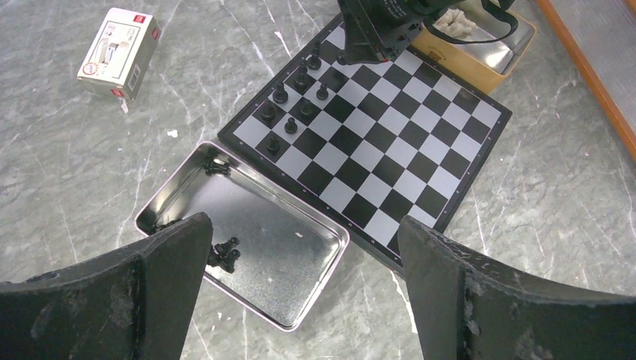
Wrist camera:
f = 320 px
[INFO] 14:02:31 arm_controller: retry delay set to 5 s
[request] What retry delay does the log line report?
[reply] 5 s
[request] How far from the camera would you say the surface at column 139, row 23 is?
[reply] 40.5 centimetres.
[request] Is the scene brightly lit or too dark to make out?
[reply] Brightly lit
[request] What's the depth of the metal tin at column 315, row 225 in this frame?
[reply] 37.7 centimetres.
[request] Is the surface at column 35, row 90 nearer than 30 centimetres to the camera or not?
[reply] No.
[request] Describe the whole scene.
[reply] A black and white checkered board lies on a grey marbled surface, with dark game pieces standing along one side. A shallow silver tray with more dark pieces sits beside it, and a small box and a gold-coloured tin are nearby. Black gripper fingers show at the bottom, and another dark device reaches in at the top.
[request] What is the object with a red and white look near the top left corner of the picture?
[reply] A small box
